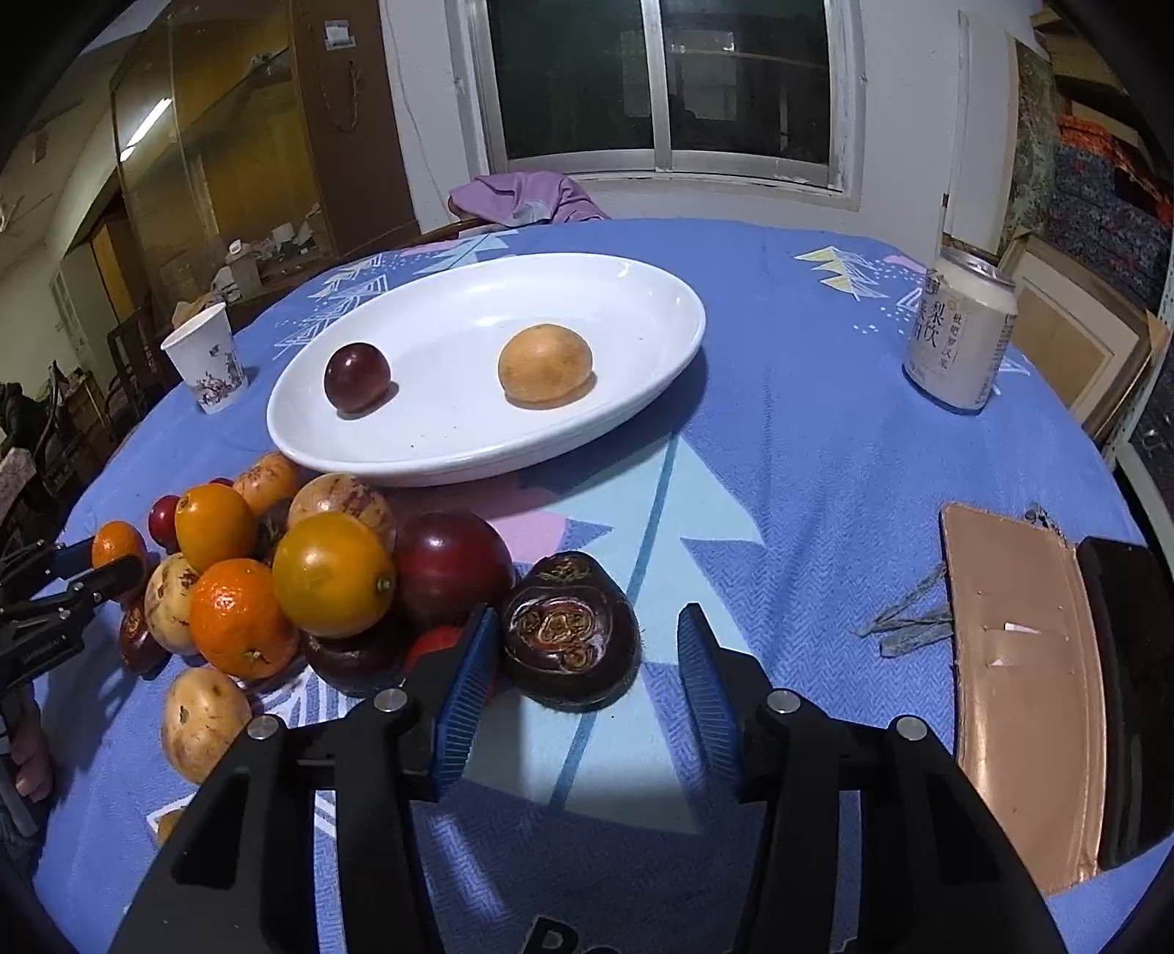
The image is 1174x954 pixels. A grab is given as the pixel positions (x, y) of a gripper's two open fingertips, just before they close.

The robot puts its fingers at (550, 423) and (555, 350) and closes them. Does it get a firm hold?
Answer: Yes

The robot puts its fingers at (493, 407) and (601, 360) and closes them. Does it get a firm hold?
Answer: Yes

